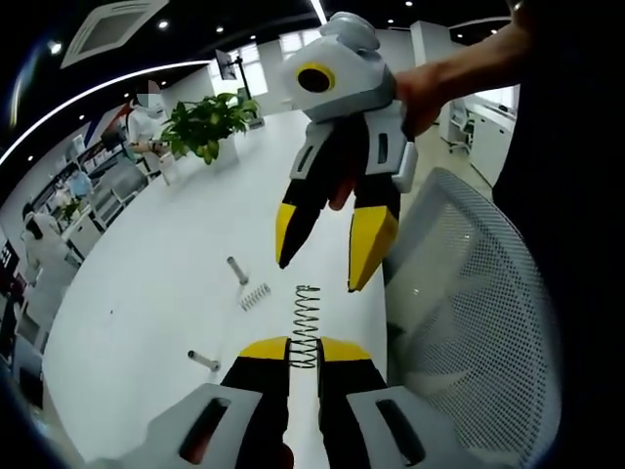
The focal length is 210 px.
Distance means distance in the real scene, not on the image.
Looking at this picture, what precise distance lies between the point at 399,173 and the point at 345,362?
102 mm

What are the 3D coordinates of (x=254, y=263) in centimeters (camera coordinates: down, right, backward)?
(3.5, -9.4, -35.6)

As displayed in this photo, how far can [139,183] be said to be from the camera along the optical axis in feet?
5.242

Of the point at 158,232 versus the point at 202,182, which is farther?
the point at 202,182

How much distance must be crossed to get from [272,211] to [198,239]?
18.9cm

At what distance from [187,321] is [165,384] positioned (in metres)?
0.120

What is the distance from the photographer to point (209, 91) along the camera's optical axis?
408.0 cm

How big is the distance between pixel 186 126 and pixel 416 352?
850 millimetres

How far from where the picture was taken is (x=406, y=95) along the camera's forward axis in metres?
0.125

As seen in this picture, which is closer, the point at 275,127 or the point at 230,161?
the point at 230,161

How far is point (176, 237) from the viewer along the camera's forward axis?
46.4 cm

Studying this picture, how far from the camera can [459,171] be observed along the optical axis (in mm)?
1929

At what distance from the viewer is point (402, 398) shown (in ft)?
0.158

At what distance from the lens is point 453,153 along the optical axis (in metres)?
2.290

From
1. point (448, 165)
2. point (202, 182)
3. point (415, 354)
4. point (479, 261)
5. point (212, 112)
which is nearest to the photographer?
point (479, 261)

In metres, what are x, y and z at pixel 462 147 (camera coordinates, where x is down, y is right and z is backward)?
(-1.539, 2.475, -2.348)

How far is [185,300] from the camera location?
0.318 metres
